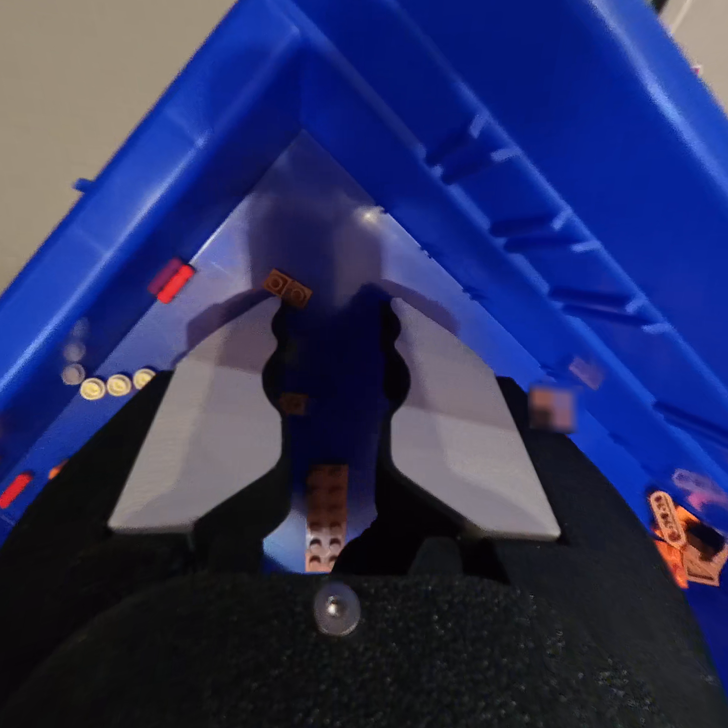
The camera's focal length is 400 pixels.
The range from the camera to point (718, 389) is 9.0 cm.
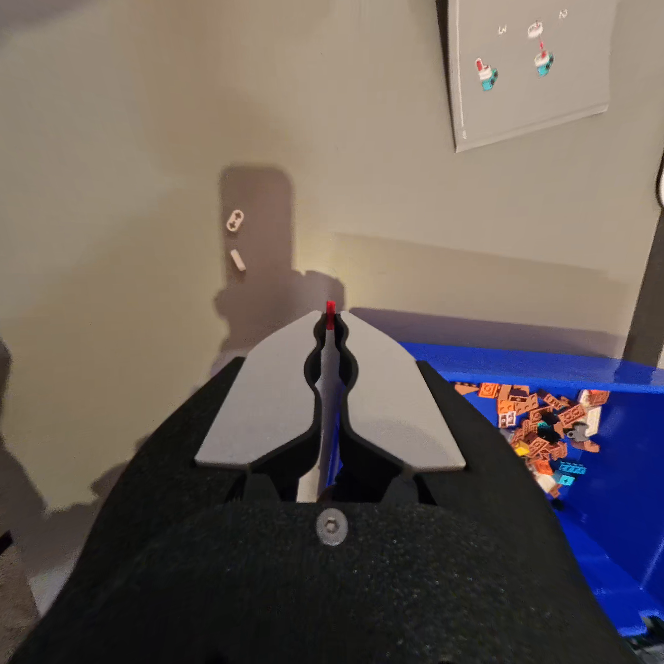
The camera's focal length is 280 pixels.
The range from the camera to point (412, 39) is 18.8 cm.
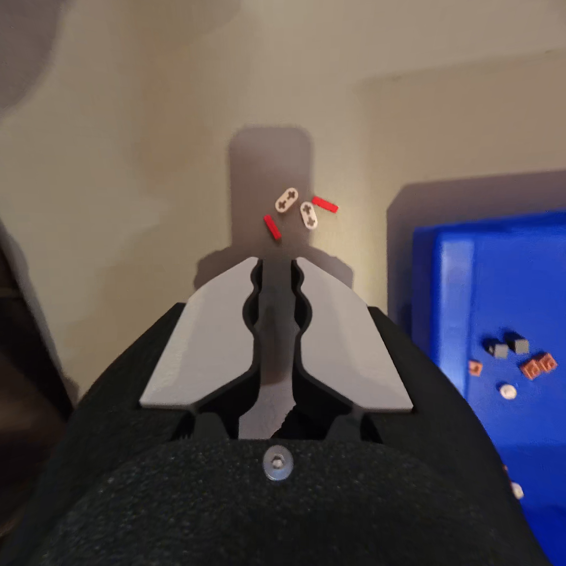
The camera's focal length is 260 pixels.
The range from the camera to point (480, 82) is 13.4 cm.
